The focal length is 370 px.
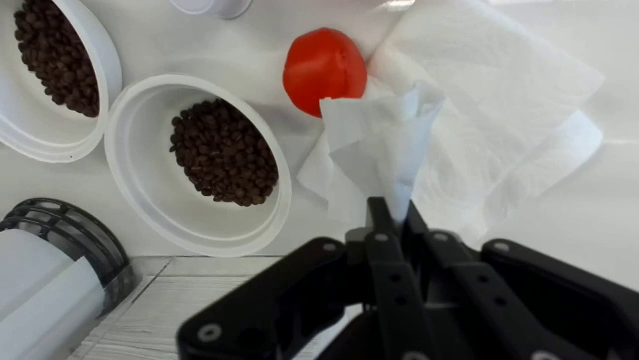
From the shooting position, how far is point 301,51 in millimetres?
230

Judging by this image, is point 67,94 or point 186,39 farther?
point 67,94

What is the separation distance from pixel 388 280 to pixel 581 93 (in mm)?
187

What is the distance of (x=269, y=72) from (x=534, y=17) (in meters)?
0.183

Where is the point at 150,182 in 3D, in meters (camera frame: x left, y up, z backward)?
(0.152, -0.001, -0.325)

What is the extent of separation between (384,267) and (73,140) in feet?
1.073

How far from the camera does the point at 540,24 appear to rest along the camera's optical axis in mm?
228

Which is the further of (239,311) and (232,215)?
(232,215)

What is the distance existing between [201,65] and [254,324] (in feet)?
0.848

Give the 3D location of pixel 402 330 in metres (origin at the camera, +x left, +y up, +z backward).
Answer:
(-0.017, -0.031, -0.077)

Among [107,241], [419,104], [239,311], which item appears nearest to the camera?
[239,311]

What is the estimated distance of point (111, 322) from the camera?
15.23 inches

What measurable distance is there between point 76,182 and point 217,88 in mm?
254

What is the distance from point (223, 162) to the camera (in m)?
0.326

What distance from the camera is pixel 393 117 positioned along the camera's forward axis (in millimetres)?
161

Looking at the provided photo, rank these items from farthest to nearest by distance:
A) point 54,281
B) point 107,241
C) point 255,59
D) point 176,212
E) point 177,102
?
point 107,241
point 54,281
point 176,212
point 177,102
point 255,59

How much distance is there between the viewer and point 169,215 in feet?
1.075

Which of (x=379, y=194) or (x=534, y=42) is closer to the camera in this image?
(x=379, y=194)

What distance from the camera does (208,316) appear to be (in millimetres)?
90

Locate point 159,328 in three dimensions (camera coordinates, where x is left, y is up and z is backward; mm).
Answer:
(159, -144, -361)

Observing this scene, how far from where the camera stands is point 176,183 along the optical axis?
343 mm

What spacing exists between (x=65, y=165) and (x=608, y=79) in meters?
0.478

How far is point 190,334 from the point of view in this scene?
0.083 metres
